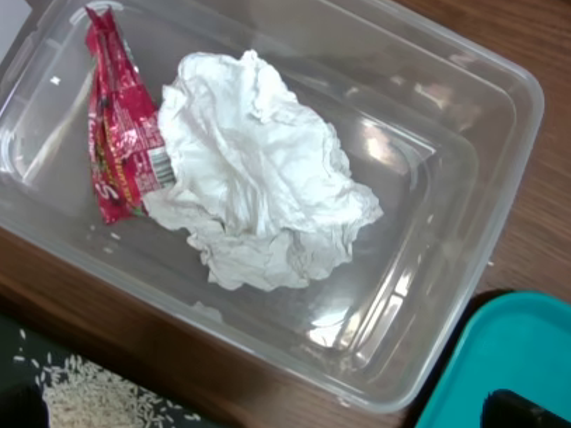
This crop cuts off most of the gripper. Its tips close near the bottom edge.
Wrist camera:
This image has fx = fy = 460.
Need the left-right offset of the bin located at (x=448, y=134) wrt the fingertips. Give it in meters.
Around 0.131 m to the right.
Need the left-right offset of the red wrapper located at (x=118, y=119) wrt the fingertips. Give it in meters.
Around 0.097 m to the left.
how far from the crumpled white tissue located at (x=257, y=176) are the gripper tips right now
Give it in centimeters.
Estimated at 21.0 cm.
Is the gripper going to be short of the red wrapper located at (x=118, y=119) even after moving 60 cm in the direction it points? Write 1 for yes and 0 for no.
0
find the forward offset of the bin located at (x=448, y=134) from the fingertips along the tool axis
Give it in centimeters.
That'd be 25.6 cm.
